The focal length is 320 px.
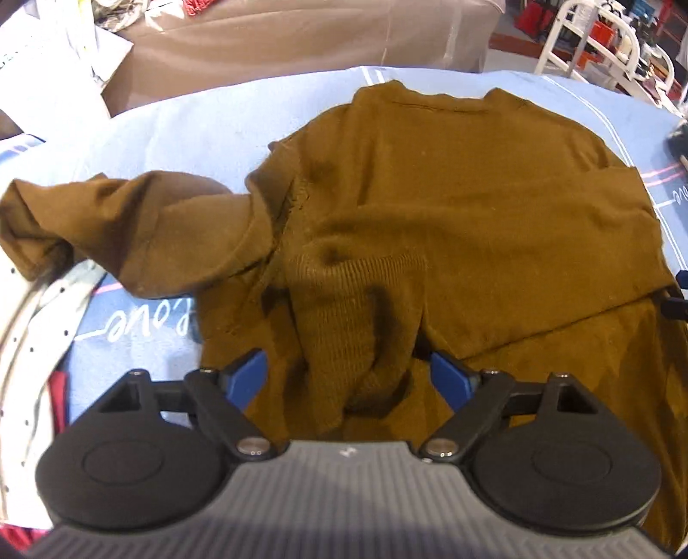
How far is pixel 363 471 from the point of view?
0.179ft

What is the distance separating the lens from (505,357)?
160 mm

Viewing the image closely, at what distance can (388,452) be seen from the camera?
6.0 cm

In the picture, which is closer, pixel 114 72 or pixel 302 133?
pixel 302 133

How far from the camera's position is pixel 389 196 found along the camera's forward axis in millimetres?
196

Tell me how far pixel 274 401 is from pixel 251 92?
0.905ft

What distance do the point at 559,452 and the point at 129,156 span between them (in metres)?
0.34

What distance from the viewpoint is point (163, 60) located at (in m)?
0.66

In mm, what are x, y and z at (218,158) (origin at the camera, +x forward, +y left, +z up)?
(222, 104, 95)

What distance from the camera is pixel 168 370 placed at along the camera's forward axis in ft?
0.54

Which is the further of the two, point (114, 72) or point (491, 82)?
point (114, 72)

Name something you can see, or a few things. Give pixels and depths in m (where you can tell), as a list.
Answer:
- brown knit sweater [452, 193]
- ribbed cuff [356, 310]: 0.137 m
- white chair [602, 38]
- brown-covered couch [300, 38]: 0.742 m
- light blue blanket [180, 128]: 0.238 m

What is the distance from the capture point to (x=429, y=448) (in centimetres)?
6.1

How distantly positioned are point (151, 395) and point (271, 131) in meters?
0.23

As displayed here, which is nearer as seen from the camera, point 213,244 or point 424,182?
point 213,244

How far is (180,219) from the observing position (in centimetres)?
16.3

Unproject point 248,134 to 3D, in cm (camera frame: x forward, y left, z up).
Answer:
(23.5, 8.4, 12.0)

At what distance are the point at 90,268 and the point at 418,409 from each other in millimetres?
235
